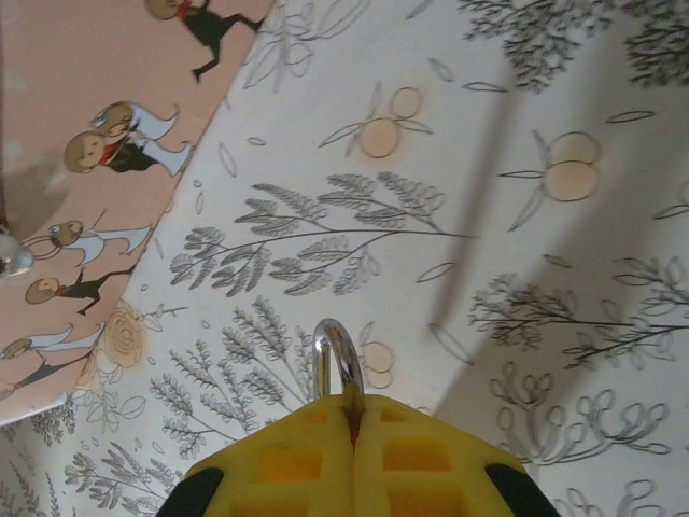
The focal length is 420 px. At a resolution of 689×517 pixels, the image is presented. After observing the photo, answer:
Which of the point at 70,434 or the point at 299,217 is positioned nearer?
the point at 299,217

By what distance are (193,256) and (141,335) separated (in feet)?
0.156

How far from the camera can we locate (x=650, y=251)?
85mm

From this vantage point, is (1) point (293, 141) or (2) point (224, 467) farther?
(1) point (293, 141)

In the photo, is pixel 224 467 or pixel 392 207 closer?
pixel 224 467

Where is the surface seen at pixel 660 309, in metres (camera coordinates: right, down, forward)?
(0.064, 0.011, 0.085)

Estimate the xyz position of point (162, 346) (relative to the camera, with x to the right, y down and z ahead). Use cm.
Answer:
(-7.4, 3.5, 16.6)

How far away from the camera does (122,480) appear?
18.9 centimetres

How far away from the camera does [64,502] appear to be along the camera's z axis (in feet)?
0.715

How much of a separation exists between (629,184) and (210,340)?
134mm

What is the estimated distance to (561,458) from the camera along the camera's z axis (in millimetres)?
97

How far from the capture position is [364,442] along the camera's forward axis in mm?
70

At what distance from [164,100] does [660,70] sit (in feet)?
0.405

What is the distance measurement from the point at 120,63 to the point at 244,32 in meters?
0.038

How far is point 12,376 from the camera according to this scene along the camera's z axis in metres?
0.165

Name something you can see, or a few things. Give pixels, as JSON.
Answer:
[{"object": "padlock", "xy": [326, 339]}]

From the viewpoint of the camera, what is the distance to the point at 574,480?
0.096 meters

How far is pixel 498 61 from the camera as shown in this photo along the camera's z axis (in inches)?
3.79
